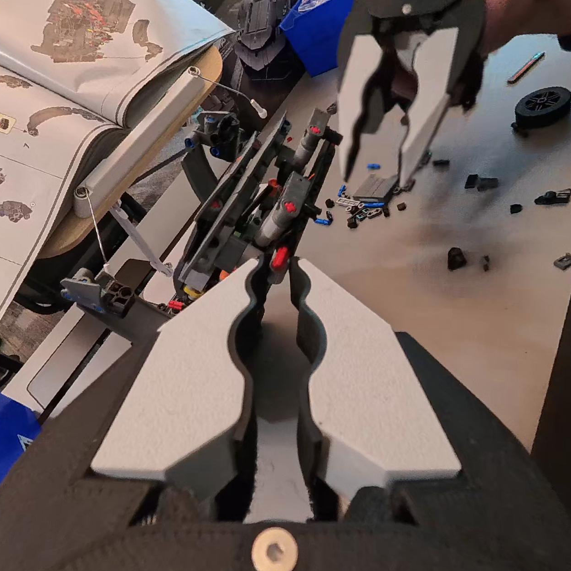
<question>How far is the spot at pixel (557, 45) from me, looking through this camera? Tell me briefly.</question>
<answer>41.8 cm, roughly.</answer>
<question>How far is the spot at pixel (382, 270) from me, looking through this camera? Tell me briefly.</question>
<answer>34.5 cm, roughly.</answer>
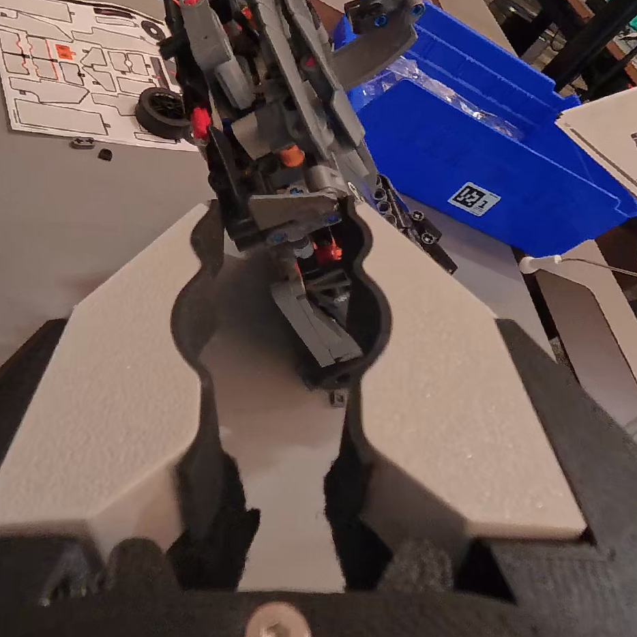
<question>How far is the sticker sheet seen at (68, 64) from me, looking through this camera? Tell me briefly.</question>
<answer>37.1 cm, roughly.</answer>
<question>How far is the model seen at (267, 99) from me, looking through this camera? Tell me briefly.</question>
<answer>14.3 cm, roughly.</answer>
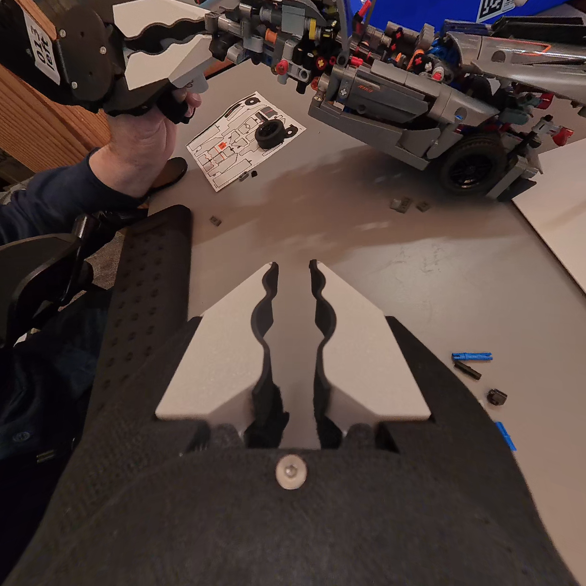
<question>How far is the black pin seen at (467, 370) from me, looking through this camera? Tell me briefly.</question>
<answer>18.1 cm, roughly.</answer>
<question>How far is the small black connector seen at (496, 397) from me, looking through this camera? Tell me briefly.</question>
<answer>16.8 cm, roughly.</answer>
